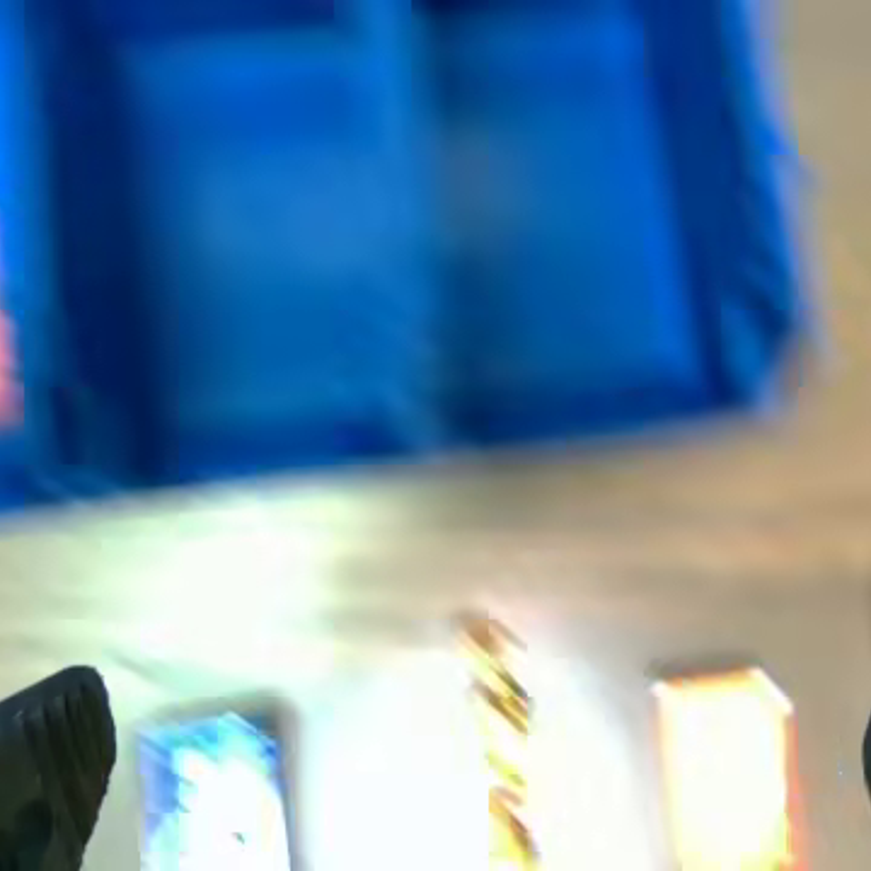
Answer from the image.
If a vertical line swept across the image from right to left, which would it hit last: the gold candy near (494, 705) or the nearby orange pack? The gold candy.
In a copy of this image mirrored left-to-right, is the nearby orange pack to the left or right of the gold candy near (494, 705)? Left.
